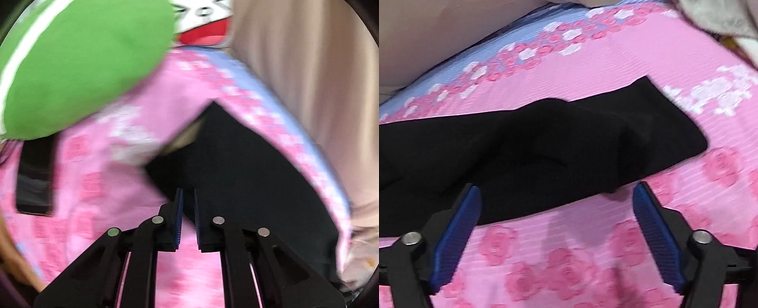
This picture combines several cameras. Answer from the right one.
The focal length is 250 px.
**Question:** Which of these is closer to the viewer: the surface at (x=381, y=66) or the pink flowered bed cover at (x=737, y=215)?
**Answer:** the pink flowered bed cover at (x=737, y=215)

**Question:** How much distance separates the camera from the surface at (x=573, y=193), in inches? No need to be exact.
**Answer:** 8 in

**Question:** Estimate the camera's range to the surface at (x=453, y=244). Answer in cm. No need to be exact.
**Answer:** 8 cm

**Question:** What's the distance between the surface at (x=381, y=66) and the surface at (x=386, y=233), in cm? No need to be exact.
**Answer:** 46 cm

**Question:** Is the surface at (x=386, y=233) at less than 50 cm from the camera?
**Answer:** yes

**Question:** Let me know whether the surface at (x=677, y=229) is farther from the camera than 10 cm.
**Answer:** no

